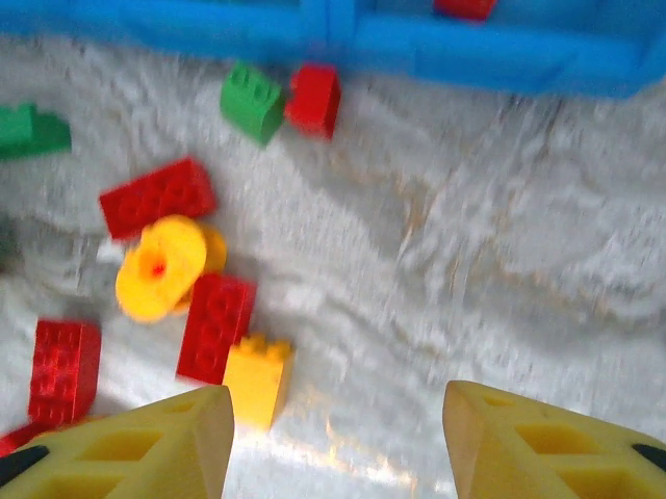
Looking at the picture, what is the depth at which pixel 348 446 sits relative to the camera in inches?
9.71

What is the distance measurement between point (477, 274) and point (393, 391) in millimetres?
85

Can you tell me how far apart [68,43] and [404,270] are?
27.3 centimetres

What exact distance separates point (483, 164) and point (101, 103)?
0.251 metres

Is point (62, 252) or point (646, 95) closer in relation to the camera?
point (646, 95)

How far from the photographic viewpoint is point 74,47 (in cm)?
27.4

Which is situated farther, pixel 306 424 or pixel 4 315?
pixel 4 315

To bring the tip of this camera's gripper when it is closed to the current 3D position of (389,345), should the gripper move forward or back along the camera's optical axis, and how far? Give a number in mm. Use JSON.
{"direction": "forward", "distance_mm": 151}

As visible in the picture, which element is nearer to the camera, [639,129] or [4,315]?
[639,129]

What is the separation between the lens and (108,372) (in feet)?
0.876

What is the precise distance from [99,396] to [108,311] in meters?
0.057

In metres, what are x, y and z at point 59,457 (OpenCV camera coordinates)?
(-0.042, 0.032, 0.061)

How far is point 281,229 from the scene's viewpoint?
0.254 m

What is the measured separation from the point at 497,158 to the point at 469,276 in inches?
2.81

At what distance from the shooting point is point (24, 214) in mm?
276

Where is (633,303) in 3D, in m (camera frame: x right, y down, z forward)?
(0.169, 0.030, 0.228)

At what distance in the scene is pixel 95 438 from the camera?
0.222ft

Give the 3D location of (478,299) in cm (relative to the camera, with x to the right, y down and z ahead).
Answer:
(8.5, 2.9, 23.9)

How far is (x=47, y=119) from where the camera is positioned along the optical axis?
0.256 meters

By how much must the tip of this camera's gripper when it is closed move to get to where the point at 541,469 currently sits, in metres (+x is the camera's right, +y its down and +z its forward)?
(0.028, -0.004, -0.037)

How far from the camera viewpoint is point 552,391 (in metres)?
0.232

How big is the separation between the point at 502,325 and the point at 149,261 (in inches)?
8.15

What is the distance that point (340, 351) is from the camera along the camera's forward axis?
0.814 feet

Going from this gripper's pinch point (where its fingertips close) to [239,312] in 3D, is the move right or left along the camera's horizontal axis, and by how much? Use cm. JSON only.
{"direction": "left", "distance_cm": 5.5}

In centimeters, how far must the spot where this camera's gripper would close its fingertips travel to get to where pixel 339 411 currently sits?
16.7
